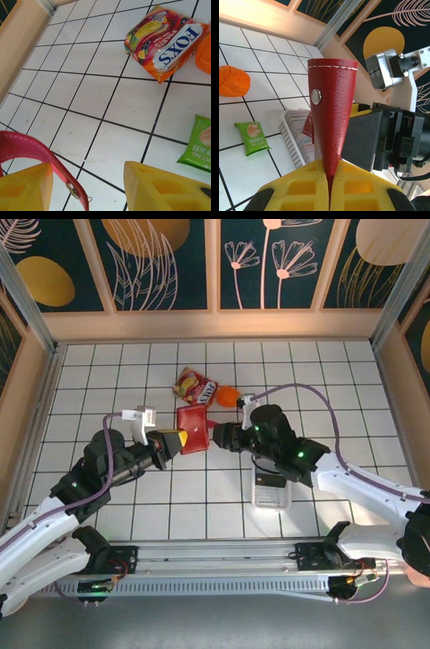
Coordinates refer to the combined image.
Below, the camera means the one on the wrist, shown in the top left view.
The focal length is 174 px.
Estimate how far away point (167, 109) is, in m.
0.283
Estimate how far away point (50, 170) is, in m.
0.090
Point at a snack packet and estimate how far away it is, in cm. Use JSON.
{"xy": [167, 44], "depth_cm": 29.1}
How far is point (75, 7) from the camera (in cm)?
60.7
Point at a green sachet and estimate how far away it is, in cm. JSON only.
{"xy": [206, 147], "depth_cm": 22.1}
